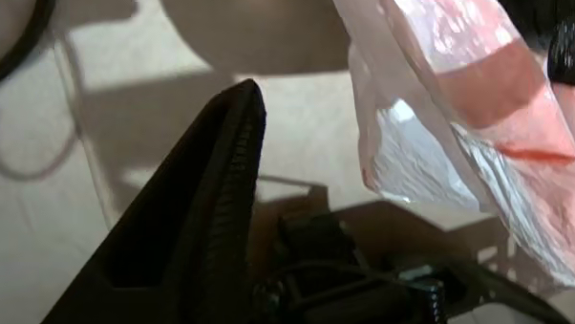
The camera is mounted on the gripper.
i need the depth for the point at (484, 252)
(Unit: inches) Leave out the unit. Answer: 31.1
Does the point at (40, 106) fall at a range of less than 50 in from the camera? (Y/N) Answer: Y
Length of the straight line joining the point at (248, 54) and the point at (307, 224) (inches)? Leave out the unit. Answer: 7.3
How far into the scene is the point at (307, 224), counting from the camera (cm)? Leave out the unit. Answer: 66.6
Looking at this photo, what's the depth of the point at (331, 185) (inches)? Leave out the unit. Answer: 27.8
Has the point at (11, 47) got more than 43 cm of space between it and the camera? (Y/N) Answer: Y
